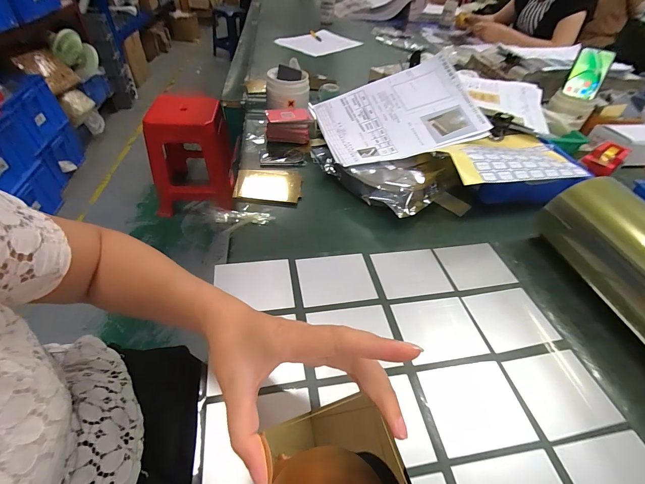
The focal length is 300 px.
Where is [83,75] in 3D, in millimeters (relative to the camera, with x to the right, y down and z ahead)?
(-1499, -1043, 1901)

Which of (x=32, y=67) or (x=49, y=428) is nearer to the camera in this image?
(x=49, y=428)

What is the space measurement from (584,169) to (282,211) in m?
0.55

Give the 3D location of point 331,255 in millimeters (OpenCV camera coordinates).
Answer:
(13, 20, 445)

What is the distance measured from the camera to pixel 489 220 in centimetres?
53.1

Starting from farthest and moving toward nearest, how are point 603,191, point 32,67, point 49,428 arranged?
point 32,67 → point 603,191 → point 49,428

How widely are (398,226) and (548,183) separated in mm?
273

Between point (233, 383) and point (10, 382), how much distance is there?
0.460ft

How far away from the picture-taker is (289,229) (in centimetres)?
47.3

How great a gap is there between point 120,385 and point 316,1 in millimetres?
2139

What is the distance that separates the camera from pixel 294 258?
0.44m

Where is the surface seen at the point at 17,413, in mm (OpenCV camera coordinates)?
(-198, 111, 196)

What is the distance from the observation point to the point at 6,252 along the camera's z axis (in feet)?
0.62

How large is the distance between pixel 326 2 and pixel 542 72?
98.0cm

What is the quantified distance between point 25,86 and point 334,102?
1618 mm

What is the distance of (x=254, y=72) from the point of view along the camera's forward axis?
83.9cm

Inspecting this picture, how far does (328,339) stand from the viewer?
0.18 metres

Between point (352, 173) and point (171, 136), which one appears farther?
point (171, 136)

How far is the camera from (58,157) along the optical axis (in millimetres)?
1563

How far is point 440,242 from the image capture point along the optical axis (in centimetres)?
47.9

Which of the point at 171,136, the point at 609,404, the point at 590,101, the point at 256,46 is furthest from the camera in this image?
the point at 171,136

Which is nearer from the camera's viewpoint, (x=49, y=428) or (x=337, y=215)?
(x=49, y=428)

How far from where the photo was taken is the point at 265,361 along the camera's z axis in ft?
0.66
